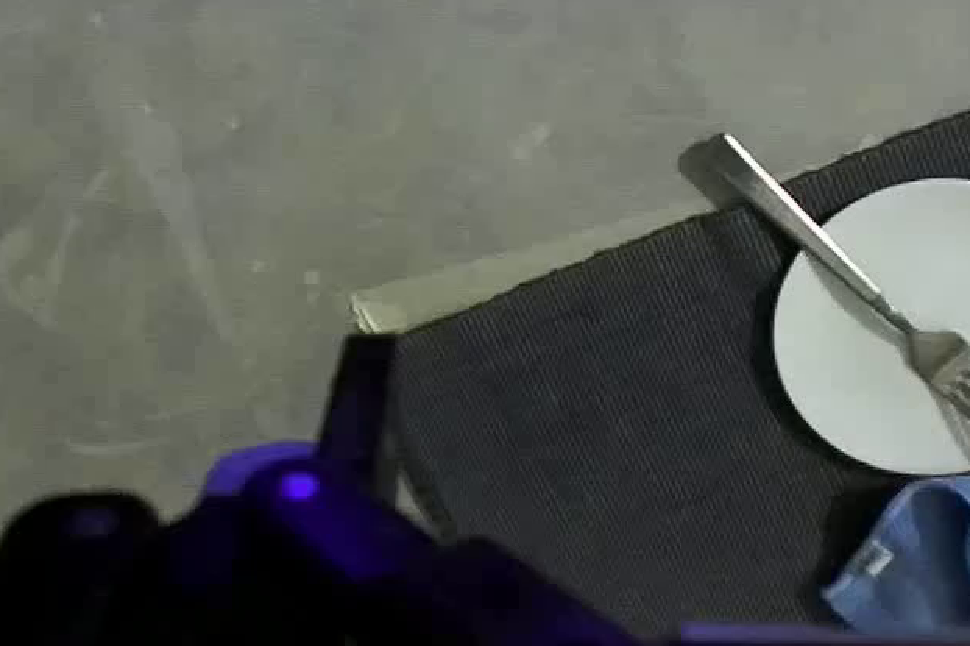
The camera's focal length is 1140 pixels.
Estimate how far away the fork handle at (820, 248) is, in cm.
52.2
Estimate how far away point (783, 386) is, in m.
0.54
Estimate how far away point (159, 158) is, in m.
0.57
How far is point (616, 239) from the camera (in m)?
0.55
